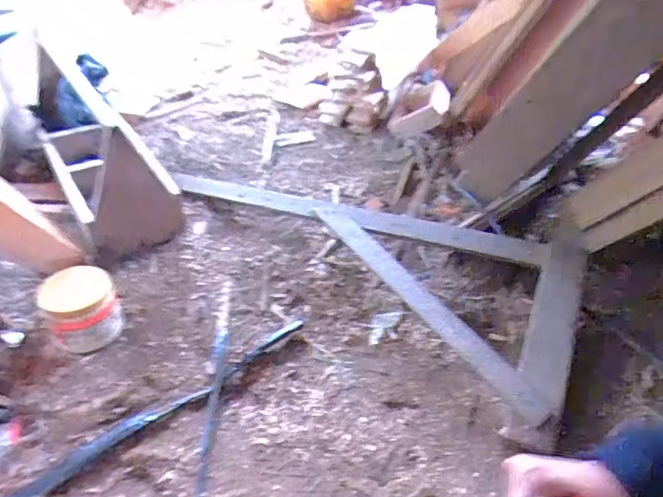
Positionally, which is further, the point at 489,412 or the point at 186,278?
the point at 186,278

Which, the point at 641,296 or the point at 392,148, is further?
the point at 392,148

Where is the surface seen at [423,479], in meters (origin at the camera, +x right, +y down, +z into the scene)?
(0.115, 0.289, 0.614)

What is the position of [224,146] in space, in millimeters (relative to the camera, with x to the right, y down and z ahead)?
(-255, -244, 1174)

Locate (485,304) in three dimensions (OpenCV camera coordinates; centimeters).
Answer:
(25.6, 9.2, 81.6)

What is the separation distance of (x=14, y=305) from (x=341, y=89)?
2.595 ft

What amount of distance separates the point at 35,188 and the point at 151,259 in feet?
1.17

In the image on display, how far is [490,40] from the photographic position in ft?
3.71

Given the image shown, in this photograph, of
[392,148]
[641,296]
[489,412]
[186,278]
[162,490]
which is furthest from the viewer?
[392,148]

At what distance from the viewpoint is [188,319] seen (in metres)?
0.81

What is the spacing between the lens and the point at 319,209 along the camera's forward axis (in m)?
0.92

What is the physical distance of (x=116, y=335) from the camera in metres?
0.78

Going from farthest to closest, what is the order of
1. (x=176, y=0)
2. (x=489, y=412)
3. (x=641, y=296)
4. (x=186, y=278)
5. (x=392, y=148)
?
1. (x=176, y=0)
2. (x=392, y=148)
3. (x=186, y=278)
4. (x=641, y=296)
5. (x=489, y=412)

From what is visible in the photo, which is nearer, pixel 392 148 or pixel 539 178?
pixel 539 178

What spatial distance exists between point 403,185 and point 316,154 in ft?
0.74

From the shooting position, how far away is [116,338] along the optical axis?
78.0 centimetres

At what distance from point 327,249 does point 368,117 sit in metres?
0.39

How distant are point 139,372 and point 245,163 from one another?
21.56 inches

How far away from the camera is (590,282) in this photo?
776 millimetres

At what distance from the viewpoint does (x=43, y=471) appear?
0.62 metres

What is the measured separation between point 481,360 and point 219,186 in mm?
627

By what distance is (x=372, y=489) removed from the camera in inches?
24.02

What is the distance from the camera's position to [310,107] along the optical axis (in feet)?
4.29
